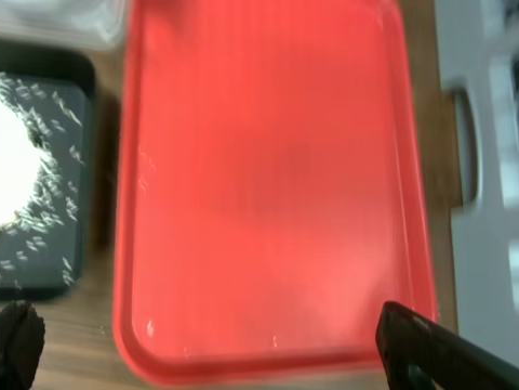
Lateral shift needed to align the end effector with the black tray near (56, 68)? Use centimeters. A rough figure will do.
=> Best guess: 12 cm to the left.
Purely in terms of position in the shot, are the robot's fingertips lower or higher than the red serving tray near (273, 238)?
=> In the shot, the robot's fingertips appear lower than the red serving tray near (273, 238).
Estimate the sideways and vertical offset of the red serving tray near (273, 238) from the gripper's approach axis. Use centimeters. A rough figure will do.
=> You'd move 6 cm to the right and 10 cm down.
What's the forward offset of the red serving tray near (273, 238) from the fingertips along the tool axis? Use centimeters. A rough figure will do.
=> About 20 cm, forward only.
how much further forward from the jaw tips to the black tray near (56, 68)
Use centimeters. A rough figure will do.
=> I'd say 22 cm.
